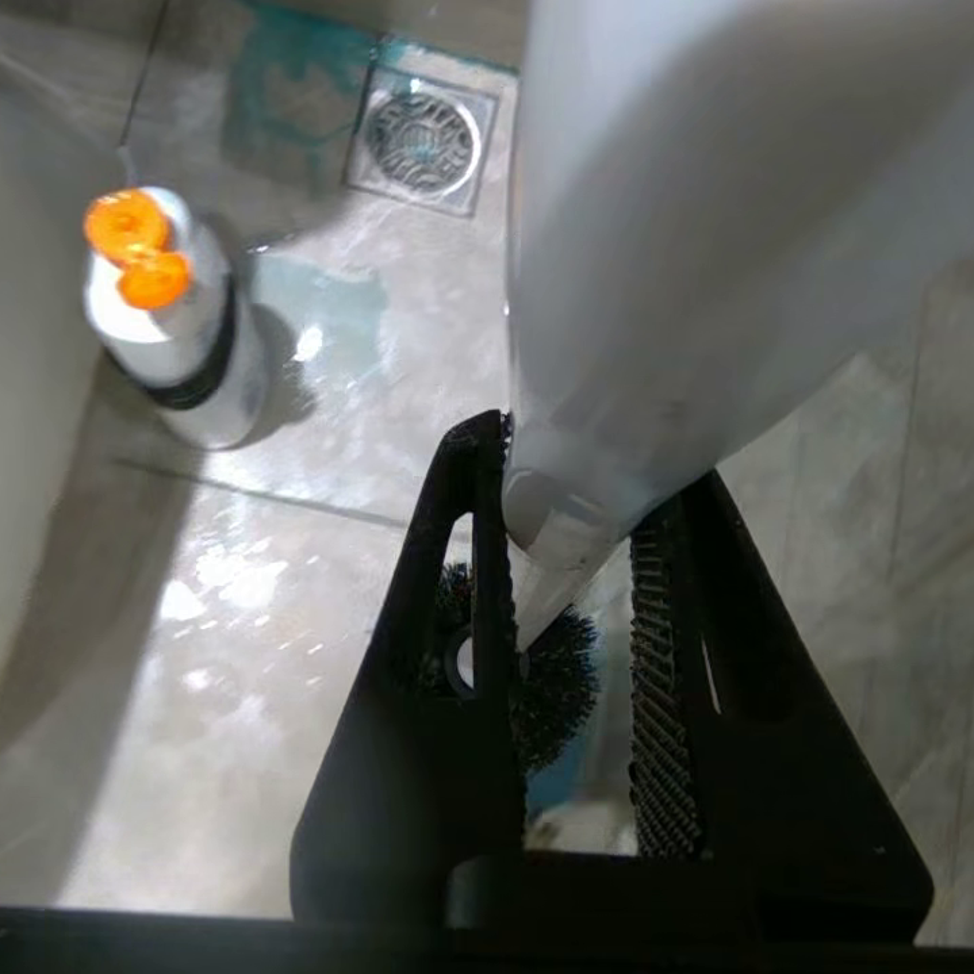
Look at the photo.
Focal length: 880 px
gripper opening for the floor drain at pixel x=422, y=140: 10 cm
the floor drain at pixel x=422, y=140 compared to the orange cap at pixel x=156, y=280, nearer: The orange cap
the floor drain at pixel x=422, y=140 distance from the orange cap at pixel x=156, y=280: 37 cm
